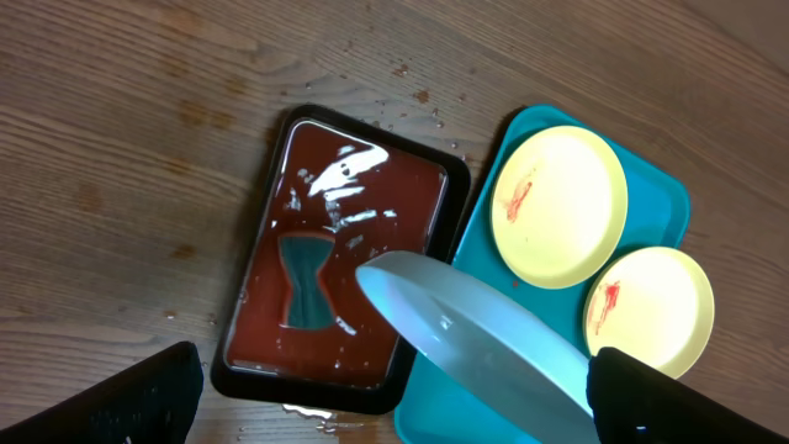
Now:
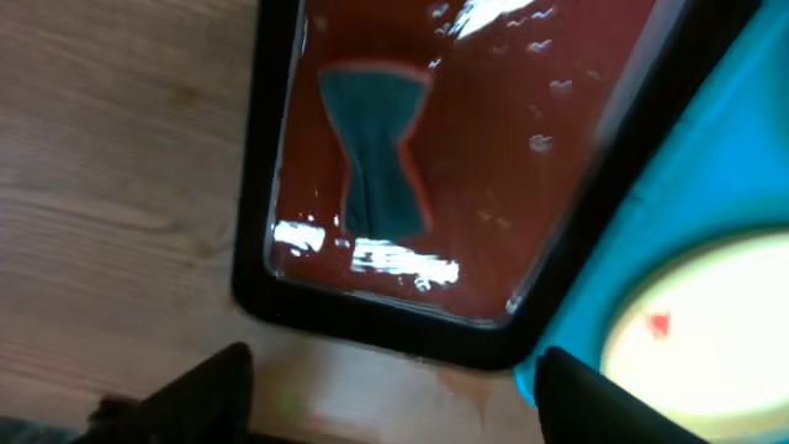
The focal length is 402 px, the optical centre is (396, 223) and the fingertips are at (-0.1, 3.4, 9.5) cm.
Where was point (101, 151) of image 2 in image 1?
[113, 287]
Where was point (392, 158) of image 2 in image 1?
[317, 280]
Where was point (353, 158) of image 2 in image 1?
[295, 282]
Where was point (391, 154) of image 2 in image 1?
[316, 278]
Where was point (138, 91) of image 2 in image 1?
[154, 249]
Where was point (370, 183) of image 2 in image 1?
[305, 295]
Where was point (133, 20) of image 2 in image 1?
[163, 209]
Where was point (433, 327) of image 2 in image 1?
[336, 390]
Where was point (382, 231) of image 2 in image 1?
[312, 323]
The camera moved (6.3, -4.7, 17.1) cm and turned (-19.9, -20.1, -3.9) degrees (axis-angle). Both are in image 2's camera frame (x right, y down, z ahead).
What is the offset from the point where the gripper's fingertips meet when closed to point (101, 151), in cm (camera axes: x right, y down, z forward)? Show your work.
In image 1: (113, 287)
Lens distortion: small
With the camera's turn undone = (113, 287) rotated by (19.9, 20.1, 3.9) degrees = (288, 133)
Parallax in x = 288 - 101 = 187 px
Pixels from centre = 288 - 396 = -108 px
Depth = (focal length * move right - pixels from centre * move ahead) / parallax = (402 * 6.3 - (-108) * 17.1) / 187 = (2532.6 - (-1846.8)) / 187 = 4379.4 / 187 = 23.4 cm
Right of the camera ~ -17.4 cm
Down from the camera ~ -4.2 cm
Offset = (right, down, depth) - fingertips = (-17.4, -4.2, 23.4) - (-0.1, 3.4, 9.5) = (-17.3, -7.6, 13.9) cm
Would closing now pinch that exact spot? no
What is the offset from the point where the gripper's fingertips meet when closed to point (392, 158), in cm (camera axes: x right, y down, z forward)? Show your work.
In image 1: (317, 280)
Lens distortion: small
With the camera's turn undone = (317, 280) rotated by (19.9, 20.1, 3.9) degrees = (462, 137)
Parallax in x = 462 - 392 = 70 px
Pixels from centre = 462 - 396 = 66 px
Depth = (focal length * move right - pixels from centre * move ahead) / parallax = (402 * 6.3 - 66 * 17.1) / 70 = (2532.6 - 1128.6) / 70 = 1404 / 70 = 20.1 cm
Right of the camera = (x - centre x) * depth / focal length = (392 - 396) * 20.1 / 402 = -0.2 cm
Down from the camera = (y - centre y) * depth / focal length = (158 - 223) * 20.1 / 402 = -3.2 cm
Offset = (right, down, depth) - fingertips = (-0.2, -3.2, 20.1) - (-0.1, 3.4, 9.5) = (-0.1, -6.6, 10.6) cm
Would closing now pinch that exact spot? no
